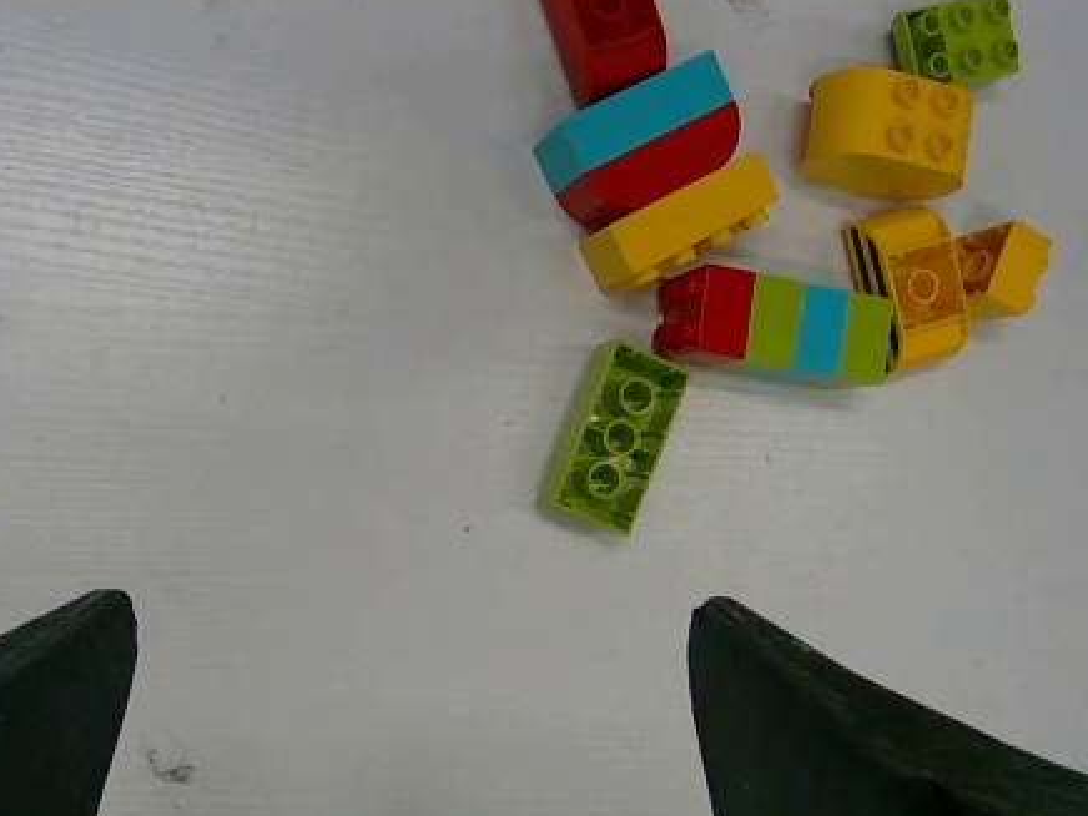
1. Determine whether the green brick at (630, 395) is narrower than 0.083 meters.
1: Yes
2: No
1
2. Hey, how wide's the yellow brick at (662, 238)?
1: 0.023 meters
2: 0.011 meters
1
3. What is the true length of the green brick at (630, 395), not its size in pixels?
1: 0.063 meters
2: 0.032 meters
1
